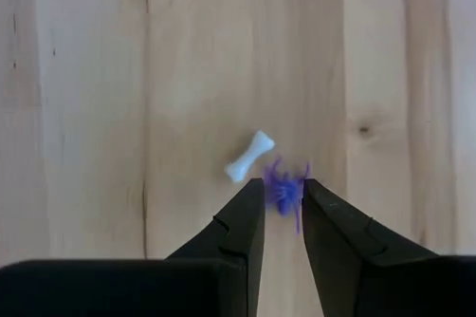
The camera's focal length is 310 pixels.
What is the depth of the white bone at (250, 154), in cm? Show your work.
True size ≈ 2.5 cm
Endpoints: (229, 177), (268, 136)
Apparent size = √((268 - 229)² + (177 - 136)²) = 57 px
Distance = focal length × true size / apparent size = 310 × 2.5 / 57 = 13.6 cm
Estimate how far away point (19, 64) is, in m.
0.126
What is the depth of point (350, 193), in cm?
14.8
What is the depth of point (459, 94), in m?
0.155
